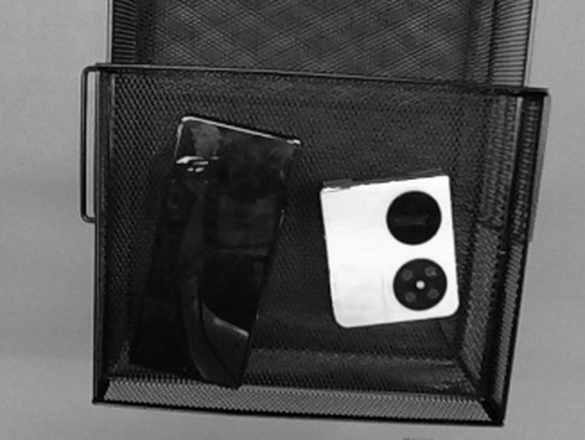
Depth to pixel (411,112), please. Approx. 0.53 metres
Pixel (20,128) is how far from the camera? Approx. 0.52 metres
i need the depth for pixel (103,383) Approx. 0.42 metres
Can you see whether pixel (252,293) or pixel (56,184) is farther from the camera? Pixel (56,184)
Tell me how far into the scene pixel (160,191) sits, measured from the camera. Approx. 0.41 metres
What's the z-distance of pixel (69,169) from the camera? Approx. 0.53 metres
